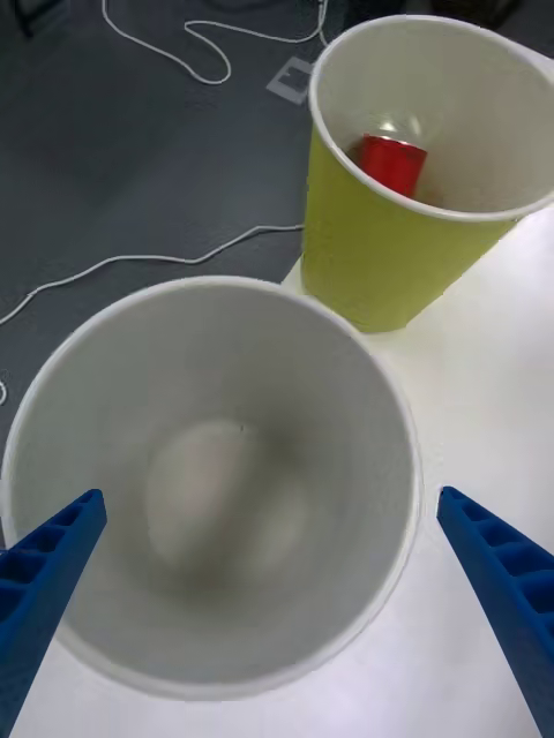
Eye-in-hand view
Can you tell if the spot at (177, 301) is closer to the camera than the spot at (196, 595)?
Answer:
Yep
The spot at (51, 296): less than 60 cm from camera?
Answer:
Nope
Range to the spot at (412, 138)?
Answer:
Around 43.7 cm
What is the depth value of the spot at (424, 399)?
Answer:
Around 50.0 cm
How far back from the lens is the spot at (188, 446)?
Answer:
Around 43.0 cm
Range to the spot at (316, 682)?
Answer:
Around 39.3 cm
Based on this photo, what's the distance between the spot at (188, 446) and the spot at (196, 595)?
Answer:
Around 13.3 cm
